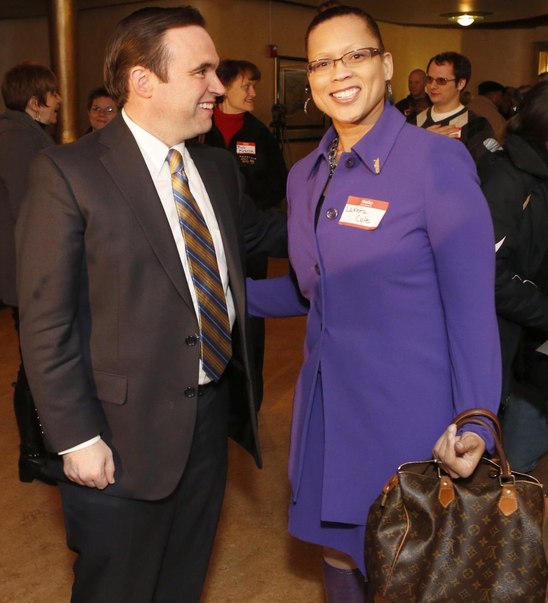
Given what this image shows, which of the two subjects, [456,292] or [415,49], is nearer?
[456,292]

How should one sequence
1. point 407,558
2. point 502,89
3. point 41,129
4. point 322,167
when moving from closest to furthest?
point 407,558 → point 322,167 → point 41,129 → point 502,89

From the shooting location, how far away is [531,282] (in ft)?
8.35

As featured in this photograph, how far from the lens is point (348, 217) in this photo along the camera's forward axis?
160 cm

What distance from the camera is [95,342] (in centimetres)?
160

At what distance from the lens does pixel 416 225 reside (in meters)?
1.51

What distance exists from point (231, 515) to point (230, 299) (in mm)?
1529

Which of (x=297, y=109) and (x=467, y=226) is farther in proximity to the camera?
(x=297, y=109)

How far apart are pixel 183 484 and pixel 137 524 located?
0.18m

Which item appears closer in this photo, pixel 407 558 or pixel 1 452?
pixel 407 558

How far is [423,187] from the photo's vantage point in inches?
59.2

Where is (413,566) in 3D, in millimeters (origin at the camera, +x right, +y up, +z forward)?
(281, -534, 1448)

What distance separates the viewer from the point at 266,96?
1016cm

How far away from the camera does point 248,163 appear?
381cm

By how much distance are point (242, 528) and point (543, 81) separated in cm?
206

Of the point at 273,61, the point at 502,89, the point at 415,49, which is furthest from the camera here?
the point at 415,49

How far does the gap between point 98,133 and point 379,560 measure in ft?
3.67

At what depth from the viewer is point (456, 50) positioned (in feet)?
45.5

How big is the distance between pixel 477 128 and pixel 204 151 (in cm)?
291

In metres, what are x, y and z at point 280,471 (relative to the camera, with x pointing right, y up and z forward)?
(0.03, -0.82, 3.48)

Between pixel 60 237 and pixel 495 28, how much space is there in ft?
45.8

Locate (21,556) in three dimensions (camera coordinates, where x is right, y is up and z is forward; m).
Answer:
(-0.98, -0.99, 2.79)

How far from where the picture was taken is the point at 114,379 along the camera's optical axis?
1.61 metres
